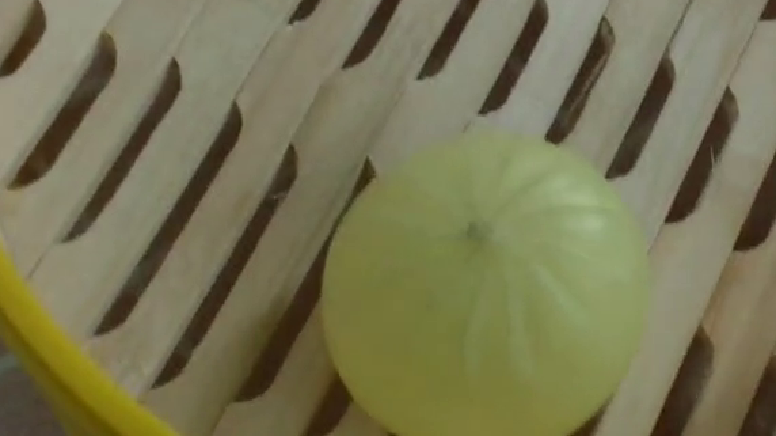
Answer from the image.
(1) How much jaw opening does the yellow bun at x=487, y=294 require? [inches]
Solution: 2.3
